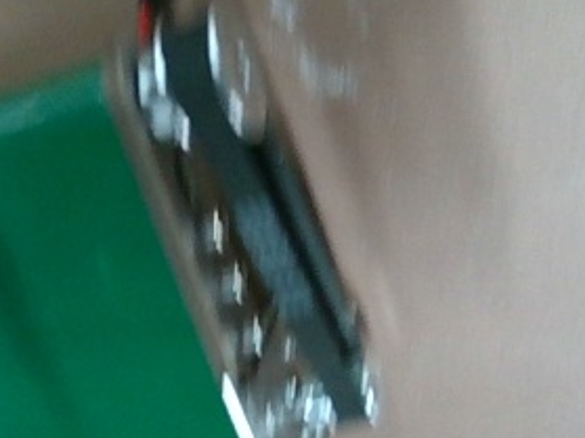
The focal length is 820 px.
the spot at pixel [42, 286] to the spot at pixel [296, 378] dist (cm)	7.8
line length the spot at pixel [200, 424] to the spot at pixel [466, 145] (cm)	10.9
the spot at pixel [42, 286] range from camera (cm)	19.8
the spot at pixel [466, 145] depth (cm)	23.7
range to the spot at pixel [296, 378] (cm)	23.4
